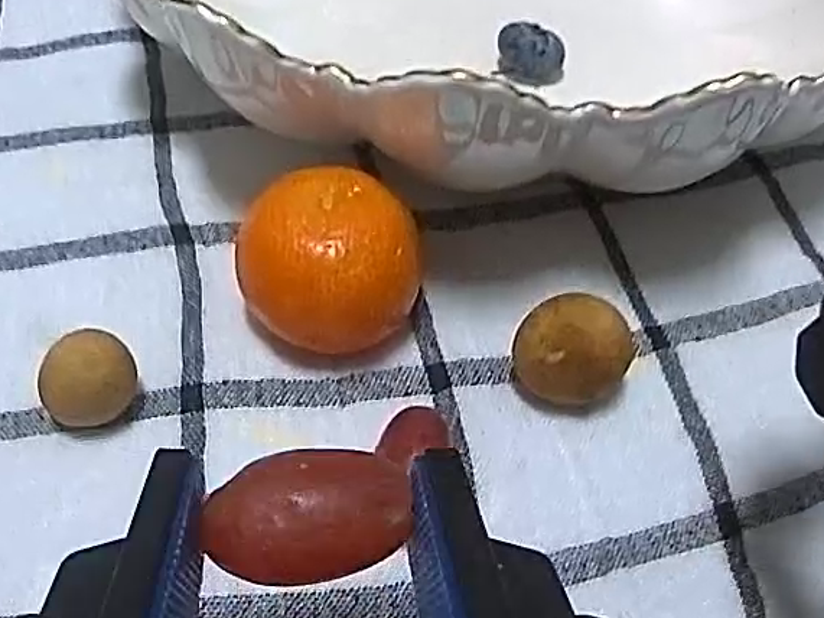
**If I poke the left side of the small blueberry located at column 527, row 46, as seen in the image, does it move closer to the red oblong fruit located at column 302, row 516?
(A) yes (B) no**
B

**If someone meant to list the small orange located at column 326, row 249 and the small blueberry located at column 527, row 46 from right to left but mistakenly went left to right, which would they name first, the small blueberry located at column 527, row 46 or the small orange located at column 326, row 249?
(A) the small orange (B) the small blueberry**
A

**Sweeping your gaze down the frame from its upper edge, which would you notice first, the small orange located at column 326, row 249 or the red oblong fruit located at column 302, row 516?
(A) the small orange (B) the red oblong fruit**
A

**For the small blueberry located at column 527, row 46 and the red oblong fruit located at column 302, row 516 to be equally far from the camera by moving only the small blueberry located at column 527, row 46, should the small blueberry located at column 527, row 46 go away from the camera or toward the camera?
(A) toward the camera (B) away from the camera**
A

